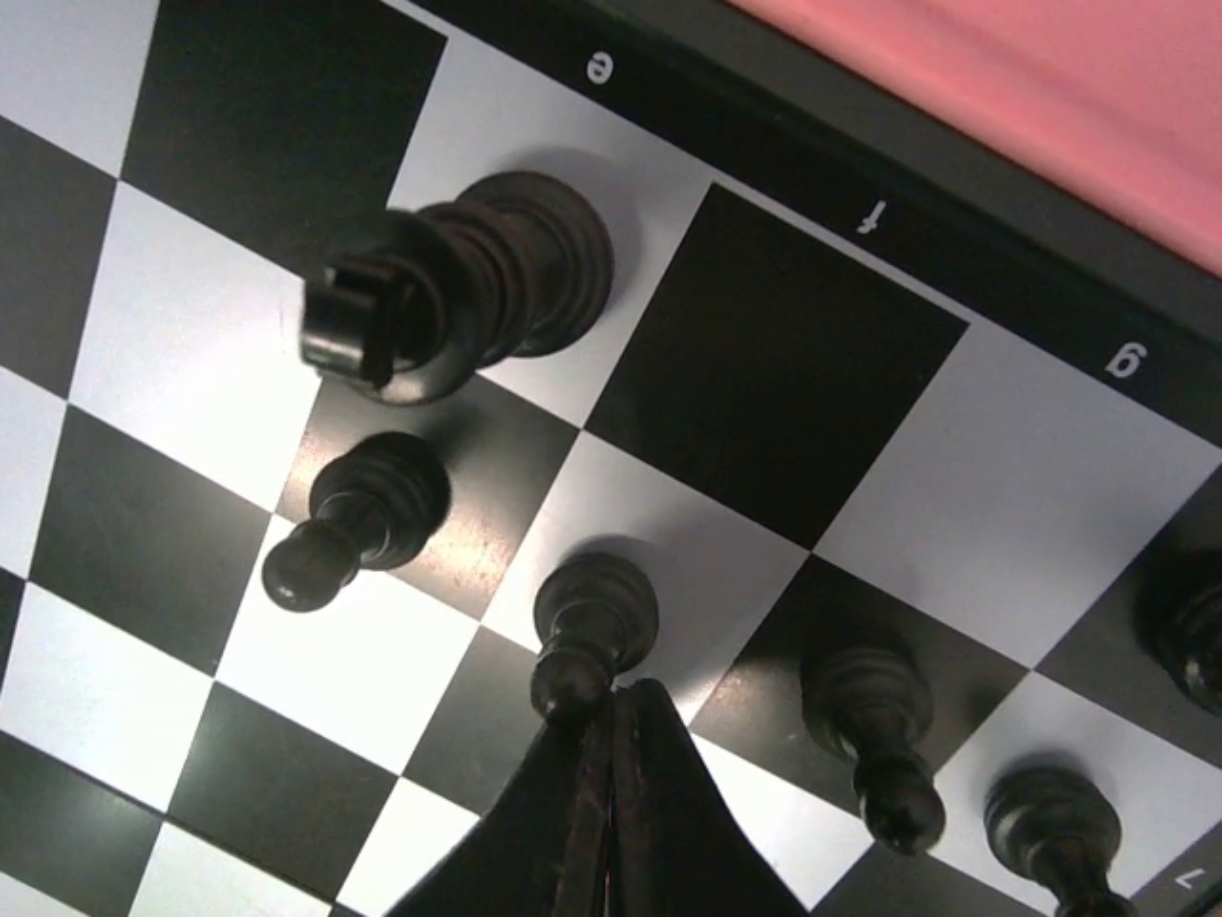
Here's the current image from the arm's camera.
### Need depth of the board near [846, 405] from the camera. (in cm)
Approx. 8.5 centimeters.

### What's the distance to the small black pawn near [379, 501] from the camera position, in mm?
Approx. 89 millimeters.

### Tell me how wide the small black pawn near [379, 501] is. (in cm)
Approx. 1.4 centimeters.

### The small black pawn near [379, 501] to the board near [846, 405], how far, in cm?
Approx. 5.6 centimeters.

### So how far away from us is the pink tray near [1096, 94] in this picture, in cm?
Approx. 8.2 centimeters.

